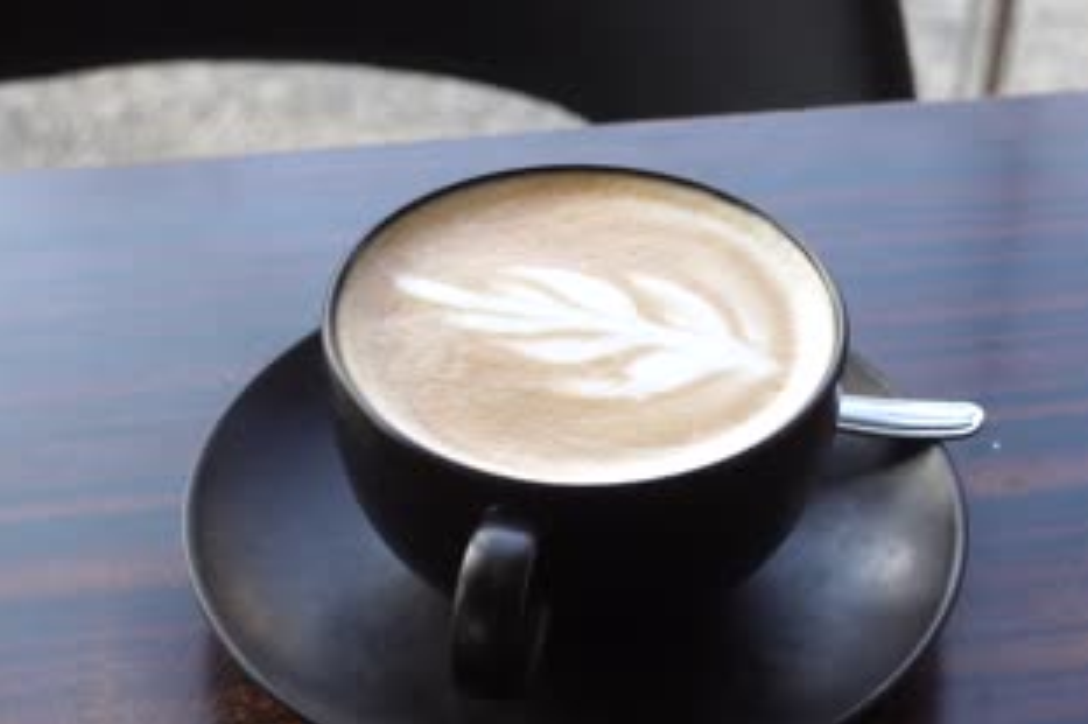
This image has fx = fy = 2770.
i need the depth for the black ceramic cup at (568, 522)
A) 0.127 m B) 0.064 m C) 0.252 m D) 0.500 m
D)
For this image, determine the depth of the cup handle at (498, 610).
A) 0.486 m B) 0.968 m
A)
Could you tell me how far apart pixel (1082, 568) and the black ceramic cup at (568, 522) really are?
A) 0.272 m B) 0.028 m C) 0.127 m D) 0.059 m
C)
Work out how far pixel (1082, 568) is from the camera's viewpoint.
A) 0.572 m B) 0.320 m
A)
